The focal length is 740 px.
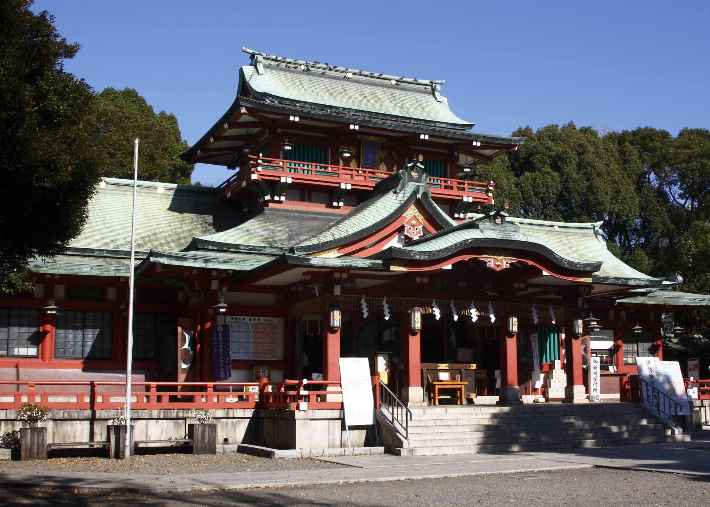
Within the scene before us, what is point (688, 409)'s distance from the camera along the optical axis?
2281cm

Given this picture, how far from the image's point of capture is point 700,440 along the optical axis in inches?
837

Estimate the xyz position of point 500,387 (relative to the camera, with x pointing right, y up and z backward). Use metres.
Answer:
(4.50, -4.13, -22.75)

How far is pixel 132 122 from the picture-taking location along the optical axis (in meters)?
45.6

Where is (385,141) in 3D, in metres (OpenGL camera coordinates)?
(1.21, 4.43, -29.16)

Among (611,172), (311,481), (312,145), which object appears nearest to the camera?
(311,481)

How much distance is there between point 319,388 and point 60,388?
7844 millimetres

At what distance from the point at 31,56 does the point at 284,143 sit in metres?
12.8

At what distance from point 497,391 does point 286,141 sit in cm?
1183

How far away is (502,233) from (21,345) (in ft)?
48.8

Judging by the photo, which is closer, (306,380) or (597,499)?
(597,499)

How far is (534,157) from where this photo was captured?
5362 centimetres

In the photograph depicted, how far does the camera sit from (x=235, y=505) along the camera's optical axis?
36.5ft

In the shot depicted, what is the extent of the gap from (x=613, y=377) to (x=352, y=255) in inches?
518

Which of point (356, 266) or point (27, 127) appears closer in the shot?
point (27, 127)

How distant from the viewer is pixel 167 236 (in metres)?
26.2

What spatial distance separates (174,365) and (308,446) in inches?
250

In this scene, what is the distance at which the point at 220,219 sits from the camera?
28.4 meters

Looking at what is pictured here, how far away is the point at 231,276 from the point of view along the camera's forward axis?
74.2 ft

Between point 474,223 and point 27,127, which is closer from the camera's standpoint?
point 27,127

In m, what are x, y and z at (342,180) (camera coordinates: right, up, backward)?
(-0.45, 2.69, -27.05)

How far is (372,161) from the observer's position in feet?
94.3

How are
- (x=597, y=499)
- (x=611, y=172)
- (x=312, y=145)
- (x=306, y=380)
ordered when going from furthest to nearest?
(x=611, y=172) > (x=312, y=145) > (x=306, y=380) > (x=597, y=499)
